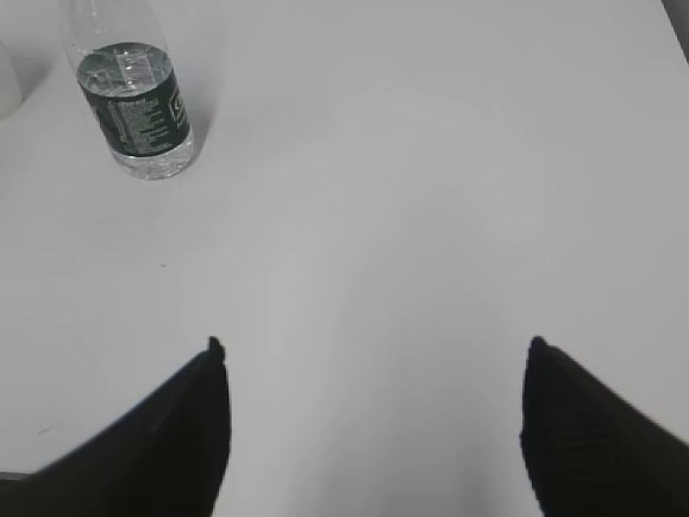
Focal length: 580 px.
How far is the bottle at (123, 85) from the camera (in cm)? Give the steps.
Physical span ≈ 6.1 cm
Opposite edges: (86, 100), (172, 67)
Apparent span = sqrt((172 - 86)^2 + (100 - 67)^2) = 92 px
Distance from the camera = focal length * physical span / apparent span = 580 * 6.1 / 92 = 38.5 cm
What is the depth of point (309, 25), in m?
0.560
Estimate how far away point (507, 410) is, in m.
0.359
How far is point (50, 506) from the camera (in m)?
0.069
